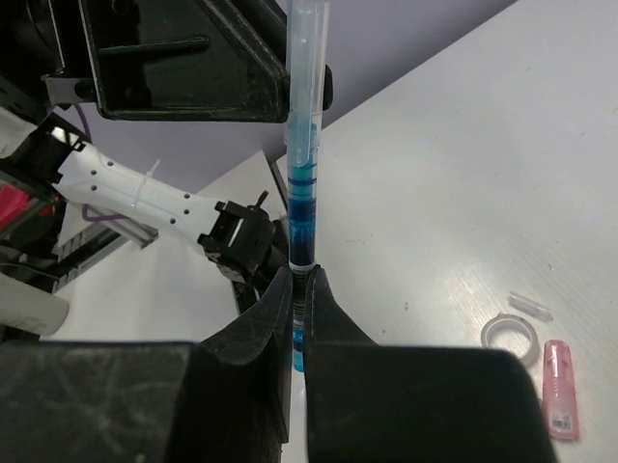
### For a two-finger grasp, how wide is the pink eraser seen at (558, 378)? Use centimeters.
2.6 centimetres

### Say the depth of the pink eraser seen at (558, 378). Use centimeters.
33.8 centimetres

### Need to know how long the pink eraser seen at (558, 378) is before moving on. Use centimeters.
8.4 centimetres

